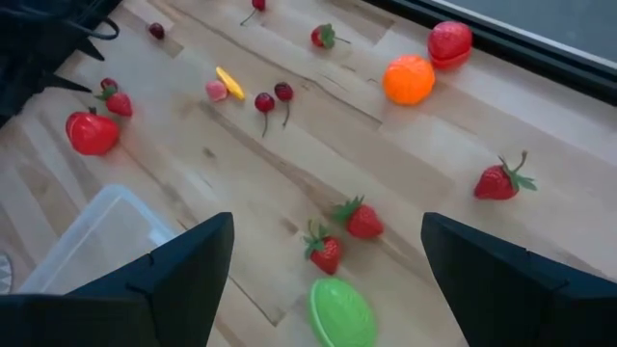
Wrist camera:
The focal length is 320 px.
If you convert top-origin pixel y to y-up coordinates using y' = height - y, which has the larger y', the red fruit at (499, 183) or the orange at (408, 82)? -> the orange
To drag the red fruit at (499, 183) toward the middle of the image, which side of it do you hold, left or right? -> left
